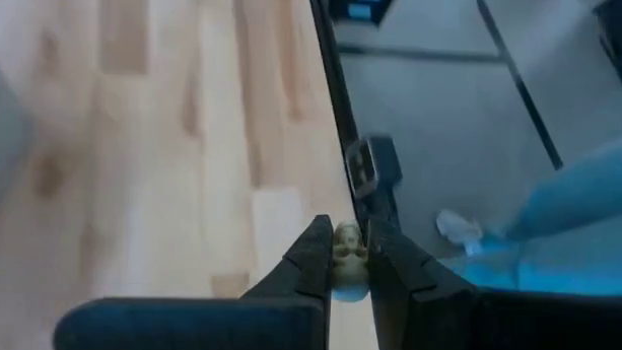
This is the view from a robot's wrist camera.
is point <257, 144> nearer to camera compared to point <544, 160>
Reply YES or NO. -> YES
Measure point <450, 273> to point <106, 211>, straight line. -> roughly 26.9cm
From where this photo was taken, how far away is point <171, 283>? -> It's roughly 25.1cm from the lens.
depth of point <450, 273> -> I'd estimate 6.8cm.
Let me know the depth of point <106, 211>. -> Close to 25.8cm.
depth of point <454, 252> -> 126.0cm.
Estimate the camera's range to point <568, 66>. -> The camera is 195.5cm from point <568, 66>.
